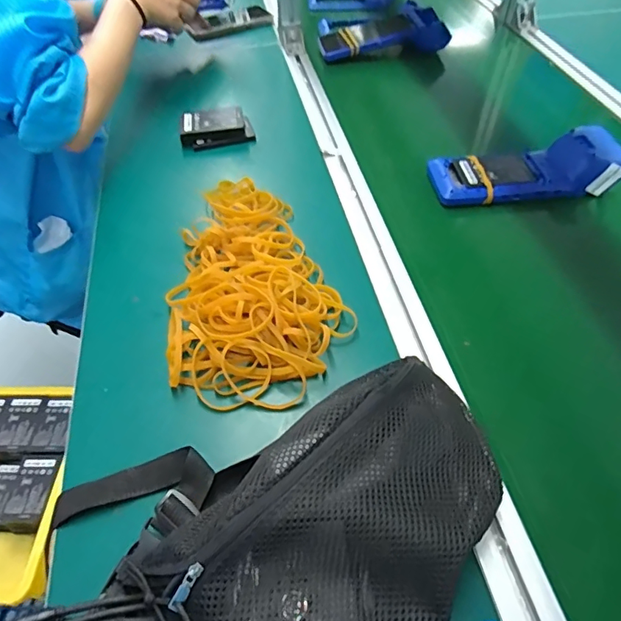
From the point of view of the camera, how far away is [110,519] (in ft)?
1.140

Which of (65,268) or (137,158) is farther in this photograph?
(65,268)

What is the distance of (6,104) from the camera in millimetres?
505

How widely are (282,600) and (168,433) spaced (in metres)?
0.180

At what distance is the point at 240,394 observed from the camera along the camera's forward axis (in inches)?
16.23

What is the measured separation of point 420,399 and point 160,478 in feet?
0.683

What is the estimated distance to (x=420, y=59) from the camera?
84.8 cm

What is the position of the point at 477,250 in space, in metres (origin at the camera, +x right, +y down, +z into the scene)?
(0.385, -0.137, 1.101)

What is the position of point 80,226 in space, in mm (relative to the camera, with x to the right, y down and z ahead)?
(-350, -127, 708)

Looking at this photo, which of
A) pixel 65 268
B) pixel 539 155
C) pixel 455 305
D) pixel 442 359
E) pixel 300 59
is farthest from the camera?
pixel 455 305

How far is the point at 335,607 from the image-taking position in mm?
271

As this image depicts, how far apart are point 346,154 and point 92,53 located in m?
0.334

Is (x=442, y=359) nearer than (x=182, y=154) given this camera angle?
Yes

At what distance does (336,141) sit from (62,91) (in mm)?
348

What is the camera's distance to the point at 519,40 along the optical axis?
0.924 meters

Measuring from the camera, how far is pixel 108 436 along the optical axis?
396 millimetres

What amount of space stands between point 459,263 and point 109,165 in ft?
2.637

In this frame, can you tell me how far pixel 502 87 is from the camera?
3.275 ft

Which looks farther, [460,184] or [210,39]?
[210,39]

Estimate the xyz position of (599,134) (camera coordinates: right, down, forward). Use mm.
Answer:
(342, -209, 573)

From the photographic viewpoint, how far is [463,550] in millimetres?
278

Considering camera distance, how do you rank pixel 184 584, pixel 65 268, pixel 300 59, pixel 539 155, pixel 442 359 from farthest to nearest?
pixel 300 59 → pixel 65 268 → pixel 539 155 → pixel 442 359 → pixel 184 584

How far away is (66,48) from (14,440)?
52.8 cm
